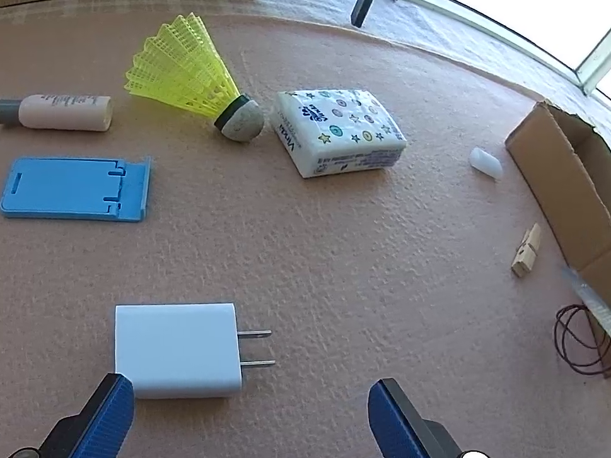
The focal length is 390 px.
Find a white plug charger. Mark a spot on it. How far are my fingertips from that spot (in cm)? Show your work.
Where the fingertips would meet: at (250, 377), depth ≈ 13.1 cm
White plug charger: at (177, 350), depth ≈ 13.8 cm
Forward = object depth − fingertip depth = 13.8 − 13.1 = 0.7 cm
Right of the fingertips ≈ -2.7 cm
Down from the fingertips ≈ -0.8 cm
Total distance = √(forward² + right² + down²) = √(0.7² + (-2.7)² + (-0.8)²) = 2.9 cm
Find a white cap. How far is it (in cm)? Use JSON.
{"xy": [484, 164], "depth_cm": 27.0}
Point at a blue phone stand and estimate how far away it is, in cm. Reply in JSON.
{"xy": [73, 189], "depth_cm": 17.6}
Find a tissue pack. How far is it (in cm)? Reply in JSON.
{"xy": [338, 132], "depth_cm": 20.4}
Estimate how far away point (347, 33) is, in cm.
32.3
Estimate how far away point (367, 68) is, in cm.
30.2
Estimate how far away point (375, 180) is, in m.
0.235
